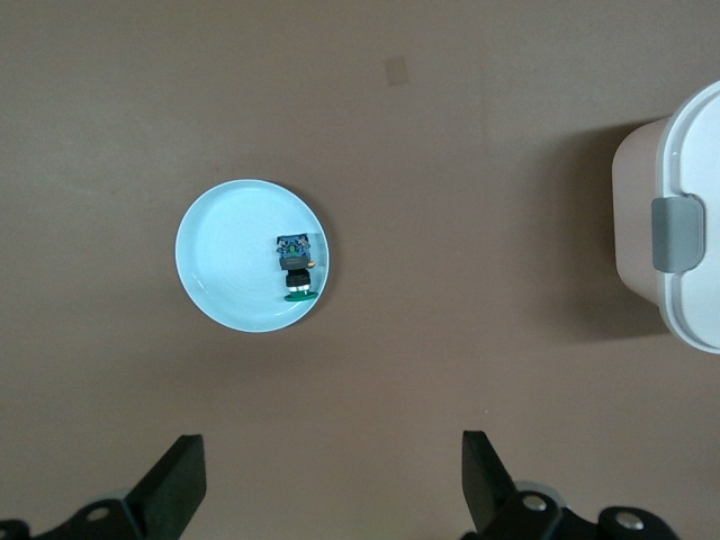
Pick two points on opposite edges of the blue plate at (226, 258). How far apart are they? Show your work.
Physical size ≈ 18.3 cm
Edge pixels: (252, 180), (252, 331)
Apparent size = 331 − 180 = 151 px
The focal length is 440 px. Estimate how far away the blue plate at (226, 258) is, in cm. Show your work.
Distance from the camera = focal length × physical size / apparent size = 440 × 18.3 / 151 = 53.3 cm
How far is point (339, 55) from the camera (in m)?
0.484
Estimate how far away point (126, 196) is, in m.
0.526
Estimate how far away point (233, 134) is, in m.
0.506
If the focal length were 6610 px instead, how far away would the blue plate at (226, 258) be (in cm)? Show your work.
Distance from the camera = focal length × physical size / apparent size = 6610 × 18.3 / 151 = 801.1 cm
